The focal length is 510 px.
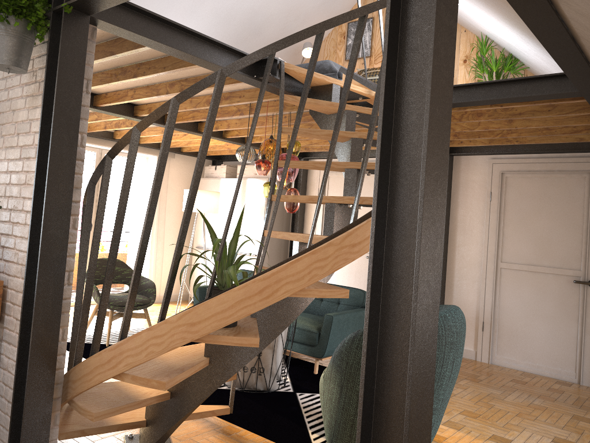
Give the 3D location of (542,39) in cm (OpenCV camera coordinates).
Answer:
(117, -76, 241)

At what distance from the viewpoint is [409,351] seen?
1.19m

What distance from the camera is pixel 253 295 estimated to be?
2211 millimetres

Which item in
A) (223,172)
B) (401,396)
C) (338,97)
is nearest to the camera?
(401,396)

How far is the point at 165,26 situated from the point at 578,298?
4.74 meters

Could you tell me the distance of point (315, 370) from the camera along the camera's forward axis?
4785 millimetres

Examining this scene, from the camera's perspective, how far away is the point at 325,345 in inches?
184

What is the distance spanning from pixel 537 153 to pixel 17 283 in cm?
509

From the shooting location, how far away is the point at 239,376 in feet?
13.6

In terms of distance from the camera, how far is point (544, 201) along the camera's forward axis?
5498 mm

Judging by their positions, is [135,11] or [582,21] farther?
[135,11]

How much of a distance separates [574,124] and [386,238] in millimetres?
3626

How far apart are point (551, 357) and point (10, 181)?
5.24 m

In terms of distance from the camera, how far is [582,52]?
266cm

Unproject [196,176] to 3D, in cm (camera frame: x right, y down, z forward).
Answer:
(-45, -11, 232)

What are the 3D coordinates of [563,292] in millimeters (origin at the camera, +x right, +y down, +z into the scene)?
(2791, 960, 5313)

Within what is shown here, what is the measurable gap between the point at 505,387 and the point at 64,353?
3.99 meters

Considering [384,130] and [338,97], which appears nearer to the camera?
[384,130]

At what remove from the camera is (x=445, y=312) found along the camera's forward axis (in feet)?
9.80

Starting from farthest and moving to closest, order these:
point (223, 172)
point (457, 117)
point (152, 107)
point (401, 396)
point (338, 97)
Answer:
point (223, 172) > point (152, 107) > point (457, 117) > point (338, 97) > point (401, 396)

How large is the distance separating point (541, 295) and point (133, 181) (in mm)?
5784

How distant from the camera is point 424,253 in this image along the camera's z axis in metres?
1.22
